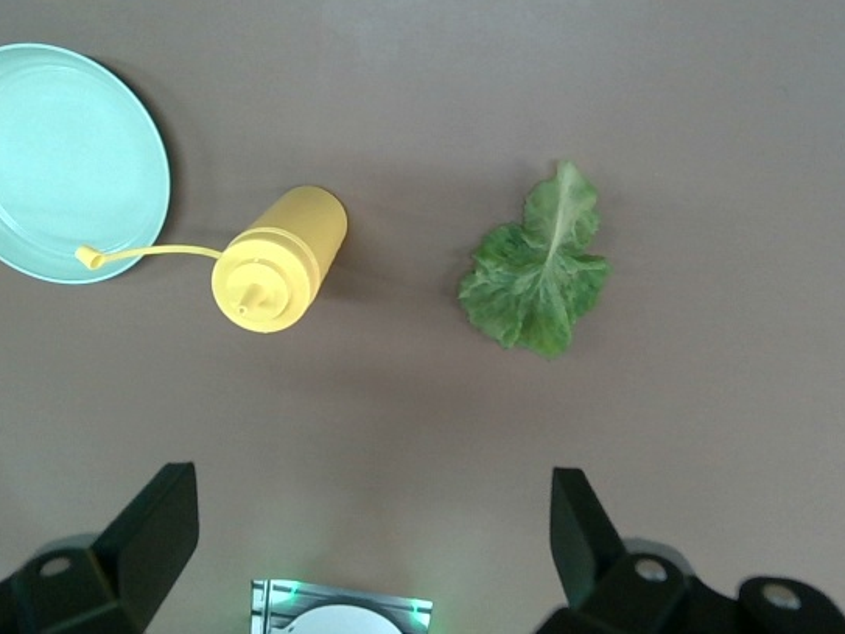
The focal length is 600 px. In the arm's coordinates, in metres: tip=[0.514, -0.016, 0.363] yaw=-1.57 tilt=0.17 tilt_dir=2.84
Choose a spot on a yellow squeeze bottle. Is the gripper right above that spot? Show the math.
Yellow squeeze bottle: at (271, 268)
Going straight down, the gripper lands at: (424, 213)
Gap right in the image ≈ -0.085 m
Gap up in the image ≈ 0.001 m
Image right, in the arm's axes = (cos(yaw), sin(yaw)) = (cos(-1.57), sin(-1.57)) = (0.001, -1.000)
Image up, in the arm's axes = (-sin(yaw), cos(yaw)) = (1.000, 0.001)
Move = gap right × image right + gap up × image up = -0.085 × (0.001, -1.000) + 0.001 × (1.000, 0.001) = (0.001, 0.085) m
Goal = tip + move = (0.514, -0.016) + (0.001, 0.085) = (0.515, 0.069) m
Length of the move = √(0.001² + 0.085²) = 0.085 m
Lined up (within 0.02 m)? 0.085 ≥ 0.02, so no
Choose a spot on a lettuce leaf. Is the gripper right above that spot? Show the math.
Lettuce leaf: at (534, 282)
Going straight down, the gripper lands at: (424, 213)
Gap right in the image ≈ 0.094 m
Gap up in the image ≈ -0.057 m
Image right, in the arm's axes = (cos(yaw), sin(yaw)) = (cos(-1.57), sin(-1.57)) = (0.001, -1.000)
Image up, in the arm's axes = (-sin(yaw), cos(yaw)) = (1.000, 0.001)
Move = gap right × image right + gap up × image up = 0.094 × (0.001, -1.000) + (-0.057) × (1.000, 0.001) = (-0.057, -0.094) m
Goal = tip + move = (0.514, -0.016) + (-0.057, -0.094) = (0.457, -0.110) m
Length of the move = √((-0.057)² + (-0.094)²) = 0.110 m
Lined up (within 0.02 m)? 0.110 ≥ 0.02, so no
